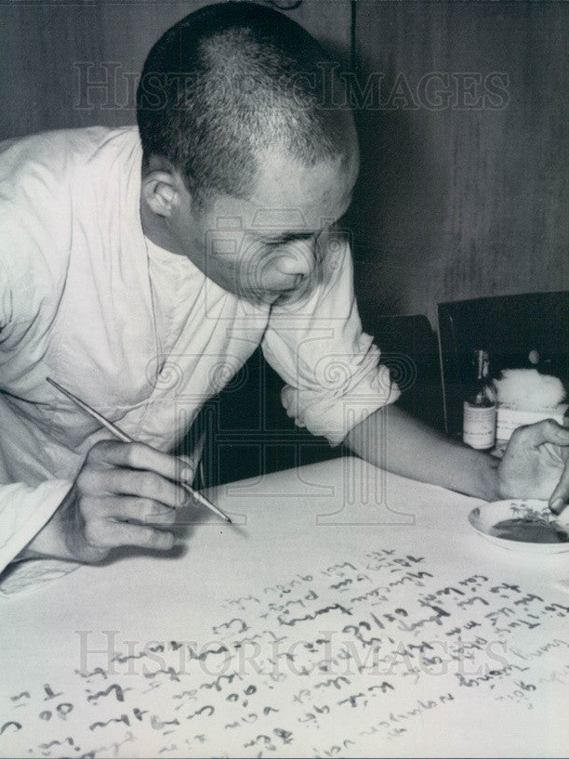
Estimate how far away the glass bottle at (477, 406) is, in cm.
148.5
